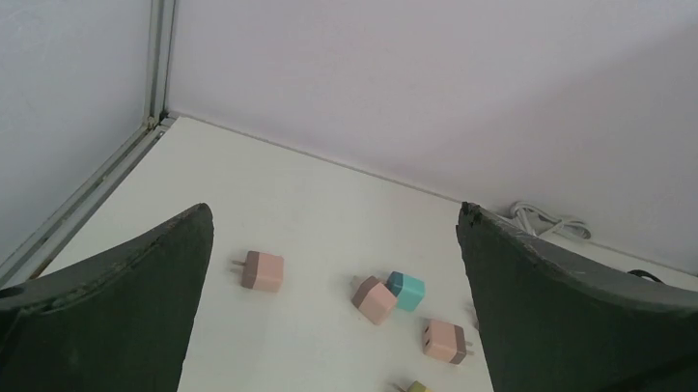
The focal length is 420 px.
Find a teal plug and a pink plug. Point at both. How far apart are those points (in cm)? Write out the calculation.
Teal plug: pixel (406, 291), depth ≈ 52.3 cm
Pink plug: pixel (262, 270), depth ≈ 49.0 cm
Difference across the image ≈ 18.0 cm
Depth difference = 52.3 - 49.0 = 3.3 cm
Straight-line distance = sqrt(difference across the image^2 + depth difference^2) = sqrt(18.0^2 + 3.3^2) = 18.3 cm
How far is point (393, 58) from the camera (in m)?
0.681
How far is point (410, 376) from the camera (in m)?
0.470
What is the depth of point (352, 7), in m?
0.641
